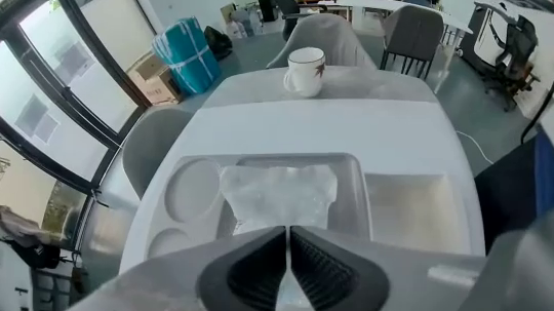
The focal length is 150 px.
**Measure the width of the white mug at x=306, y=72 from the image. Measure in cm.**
6.8 cm

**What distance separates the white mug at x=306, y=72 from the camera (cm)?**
27.4 cm

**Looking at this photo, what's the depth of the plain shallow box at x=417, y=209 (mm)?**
172 mm

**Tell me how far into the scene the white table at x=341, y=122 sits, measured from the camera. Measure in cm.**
27.6 cm

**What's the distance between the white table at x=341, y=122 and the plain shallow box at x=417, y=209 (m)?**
0.190 m

